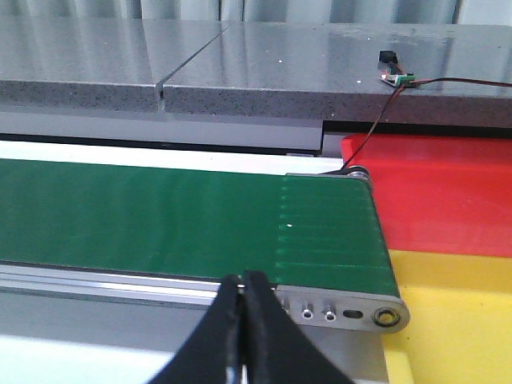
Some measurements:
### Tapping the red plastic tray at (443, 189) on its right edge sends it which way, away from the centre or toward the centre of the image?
toward the centre

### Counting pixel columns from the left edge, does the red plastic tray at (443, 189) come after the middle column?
yes

